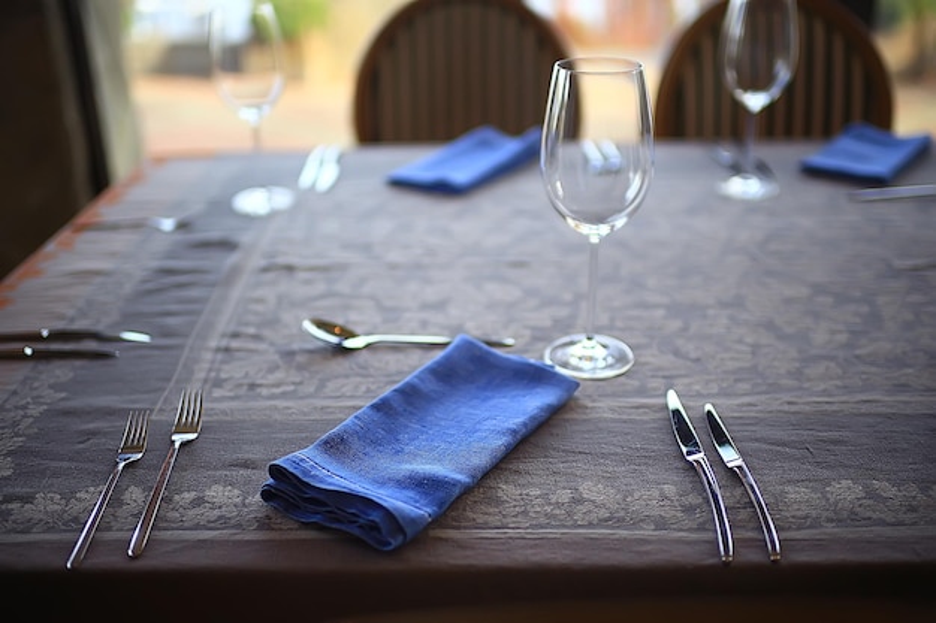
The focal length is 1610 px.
Operator: Determine the physical width of the tall wine glass at (597, 181).
Robot: 0.073 meters.
Operator: Please compute the straight-line distance between the folded blue napkin at (416, 445) and the silver knife at (703, 472).
Robot: 0.185 meters.
Operator: which is nearer, the silver spoon at (386, 338) or the folded blue napkin at (416, 445)
Robot: The folded blue napkin.
